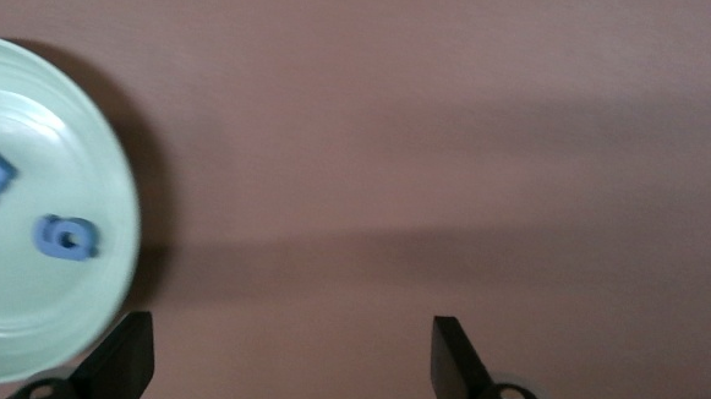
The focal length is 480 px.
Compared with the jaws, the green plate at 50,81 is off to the left.
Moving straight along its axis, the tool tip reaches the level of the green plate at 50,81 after 10.0 centimeters.
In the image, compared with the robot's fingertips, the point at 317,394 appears lower.
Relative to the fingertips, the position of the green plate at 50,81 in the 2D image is higher.
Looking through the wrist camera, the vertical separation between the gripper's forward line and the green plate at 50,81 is 9.6 centimeters up.
